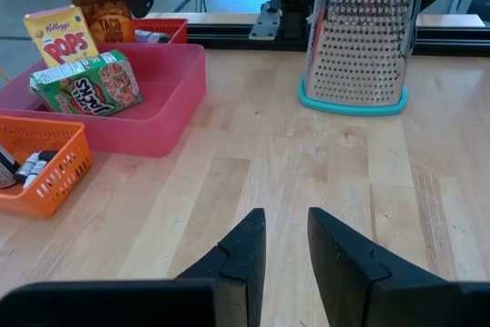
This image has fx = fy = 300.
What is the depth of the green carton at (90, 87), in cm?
39.4
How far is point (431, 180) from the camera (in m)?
0.33
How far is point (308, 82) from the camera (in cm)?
41.7
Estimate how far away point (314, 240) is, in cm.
9.5
